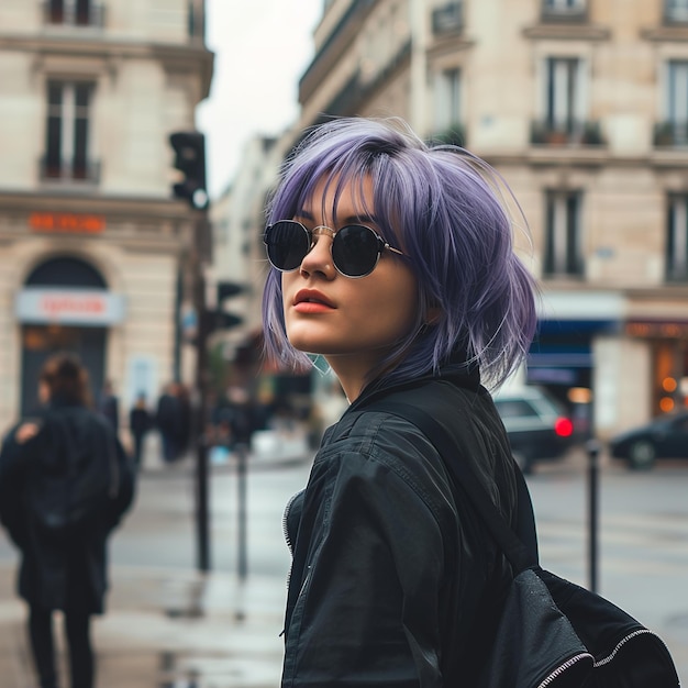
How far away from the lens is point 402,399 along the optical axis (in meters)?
1.74

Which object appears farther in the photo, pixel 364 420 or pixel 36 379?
pixel 36 379

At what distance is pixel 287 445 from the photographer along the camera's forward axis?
34062mm

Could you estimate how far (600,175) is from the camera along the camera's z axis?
108 feet

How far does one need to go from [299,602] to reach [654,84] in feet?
108

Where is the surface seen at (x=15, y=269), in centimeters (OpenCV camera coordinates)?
(-720, -163, 2820)

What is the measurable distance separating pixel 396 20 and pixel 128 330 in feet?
50.3

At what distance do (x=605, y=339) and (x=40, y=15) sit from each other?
15802 millimetres

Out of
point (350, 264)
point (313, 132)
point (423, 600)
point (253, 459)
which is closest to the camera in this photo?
point (423, 600)

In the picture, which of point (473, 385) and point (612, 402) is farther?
point (612, 402)

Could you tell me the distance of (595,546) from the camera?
7.75 m

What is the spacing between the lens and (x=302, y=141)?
221 cm

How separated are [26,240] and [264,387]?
4154 centimetres

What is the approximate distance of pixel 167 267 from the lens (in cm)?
2880

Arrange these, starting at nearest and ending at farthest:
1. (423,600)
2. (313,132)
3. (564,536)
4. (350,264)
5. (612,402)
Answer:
(423,600) → (350,264) → (313,132) → (564,536) → (612,402)

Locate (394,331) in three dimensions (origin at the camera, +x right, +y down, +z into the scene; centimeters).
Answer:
(7, -2, 184)

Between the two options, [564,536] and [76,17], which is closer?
[564,536]

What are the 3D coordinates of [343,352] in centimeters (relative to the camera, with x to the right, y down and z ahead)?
(0, 1, 184)

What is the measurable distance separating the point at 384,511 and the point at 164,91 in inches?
1123

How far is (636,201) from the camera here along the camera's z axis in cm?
3275

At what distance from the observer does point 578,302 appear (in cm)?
3262

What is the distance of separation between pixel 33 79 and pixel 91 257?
4.27 metres

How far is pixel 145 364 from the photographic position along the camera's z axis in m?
28.4
